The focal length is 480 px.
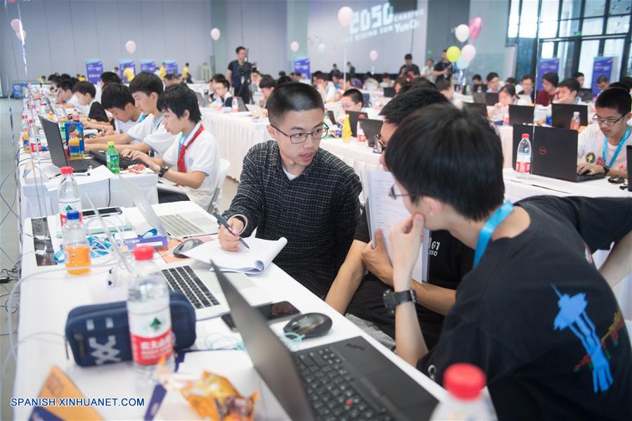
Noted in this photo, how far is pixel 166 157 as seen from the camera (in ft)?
10.7

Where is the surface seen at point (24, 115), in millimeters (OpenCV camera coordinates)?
(-3781, -1230, 6188)

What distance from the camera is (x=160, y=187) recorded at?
292 centimetres

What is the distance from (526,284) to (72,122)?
11.8ft

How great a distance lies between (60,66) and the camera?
611 inches

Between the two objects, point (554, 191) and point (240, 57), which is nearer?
point (554, 191)

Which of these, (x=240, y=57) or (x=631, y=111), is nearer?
(x=631, y=111)

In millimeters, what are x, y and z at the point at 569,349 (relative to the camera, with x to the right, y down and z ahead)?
(454, 250, 856)

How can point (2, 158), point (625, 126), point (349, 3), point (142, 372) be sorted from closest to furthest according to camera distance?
1. point (142, 372)
2. point (625, 126)
3. point (2, 158)
4. point (349, 3)

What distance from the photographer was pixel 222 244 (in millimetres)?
1620

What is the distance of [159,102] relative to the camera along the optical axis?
9.85 feet

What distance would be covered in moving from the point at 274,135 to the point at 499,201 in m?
1.16

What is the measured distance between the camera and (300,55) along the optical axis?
58.1 ft

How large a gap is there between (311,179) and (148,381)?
114cm

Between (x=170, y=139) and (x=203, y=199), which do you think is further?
(x=170, y=139)

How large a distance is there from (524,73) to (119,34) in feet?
41.7

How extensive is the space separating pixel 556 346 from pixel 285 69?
18928 mm

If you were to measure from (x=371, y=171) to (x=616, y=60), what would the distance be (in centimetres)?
1101

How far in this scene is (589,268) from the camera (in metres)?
0.91

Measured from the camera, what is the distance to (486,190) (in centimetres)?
91

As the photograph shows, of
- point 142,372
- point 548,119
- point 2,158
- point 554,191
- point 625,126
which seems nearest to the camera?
point 142,372

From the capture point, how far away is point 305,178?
1.94m

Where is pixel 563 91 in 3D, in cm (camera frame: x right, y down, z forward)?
(324, -155, 625)
